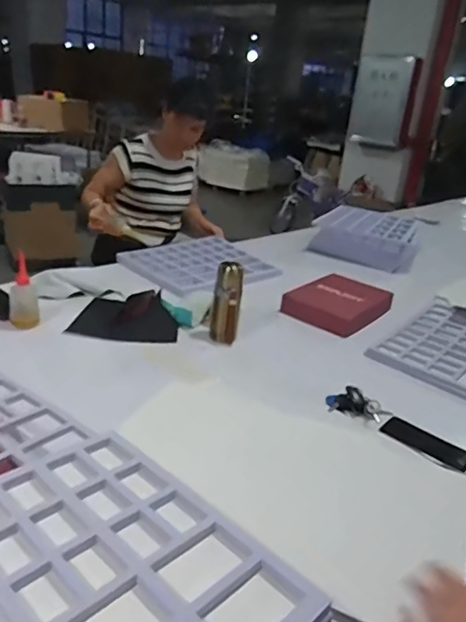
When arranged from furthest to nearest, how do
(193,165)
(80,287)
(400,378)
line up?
(193,165) > (80,287) > (400,378)

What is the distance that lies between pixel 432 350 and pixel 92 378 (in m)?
0.881

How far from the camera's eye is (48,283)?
1426 mm

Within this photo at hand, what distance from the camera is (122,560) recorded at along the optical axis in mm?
511

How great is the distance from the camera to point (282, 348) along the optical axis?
1.393m

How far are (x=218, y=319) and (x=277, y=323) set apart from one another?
0.720ft

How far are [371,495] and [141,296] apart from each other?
795 millimetres

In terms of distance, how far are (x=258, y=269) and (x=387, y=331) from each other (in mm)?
614

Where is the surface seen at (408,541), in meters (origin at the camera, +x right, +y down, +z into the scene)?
(0.313, 0.413, 0.951)

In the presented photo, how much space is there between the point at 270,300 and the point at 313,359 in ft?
0.950

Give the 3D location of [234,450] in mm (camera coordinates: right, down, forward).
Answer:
(3, 289, 1098)

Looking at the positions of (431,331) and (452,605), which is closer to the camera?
(452,605)

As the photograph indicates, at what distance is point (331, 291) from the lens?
159.8cm

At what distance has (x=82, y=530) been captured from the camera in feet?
1.785

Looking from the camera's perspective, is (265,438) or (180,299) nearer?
(265,438)

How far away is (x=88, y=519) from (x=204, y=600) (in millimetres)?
152

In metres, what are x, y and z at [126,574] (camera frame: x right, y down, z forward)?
(-0.101, 0.248, 0.499)

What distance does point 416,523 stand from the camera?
942 mm

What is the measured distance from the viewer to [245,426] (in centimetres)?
109.5

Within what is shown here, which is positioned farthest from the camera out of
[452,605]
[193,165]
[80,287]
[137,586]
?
[193,165]

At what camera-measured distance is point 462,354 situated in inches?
54.82

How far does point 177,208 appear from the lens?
2.128 metres

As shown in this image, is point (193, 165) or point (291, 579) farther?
point (193, 165)
